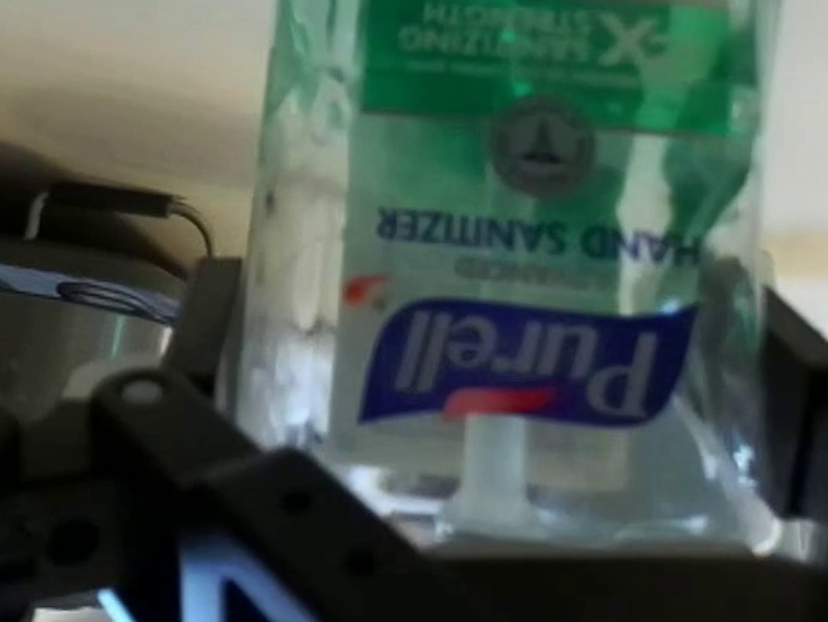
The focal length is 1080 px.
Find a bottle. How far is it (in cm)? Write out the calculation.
Position in the image: (500, 350)
Edge pixels: (261, 144), (757, 149)
Apparent span = √((757 - 261)² + (149 - 144)²) = 496 px
True span ≈ 6.5 cm
Depth = focal length × true span / apparent span = 1080 × 6.5 / 496 = 14.2 cm
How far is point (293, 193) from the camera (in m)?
0.15
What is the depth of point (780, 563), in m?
0.09
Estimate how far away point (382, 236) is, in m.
0.14
